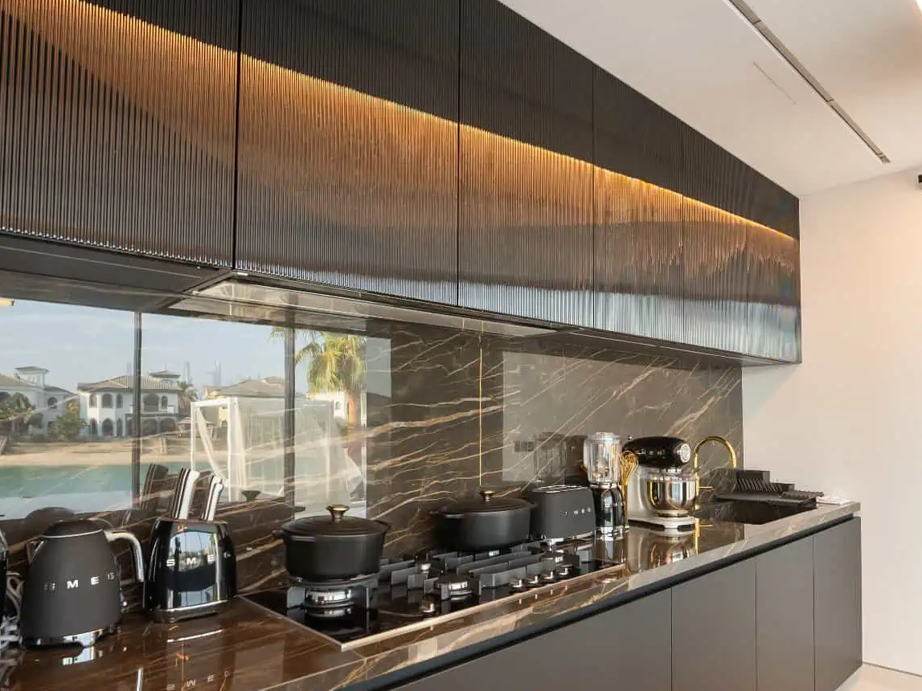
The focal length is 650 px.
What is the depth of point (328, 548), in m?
1.440
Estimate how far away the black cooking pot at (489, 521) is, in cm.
190.2
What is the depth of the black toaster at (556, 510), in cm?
214.5
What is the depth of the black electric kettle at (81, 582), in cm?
116.8
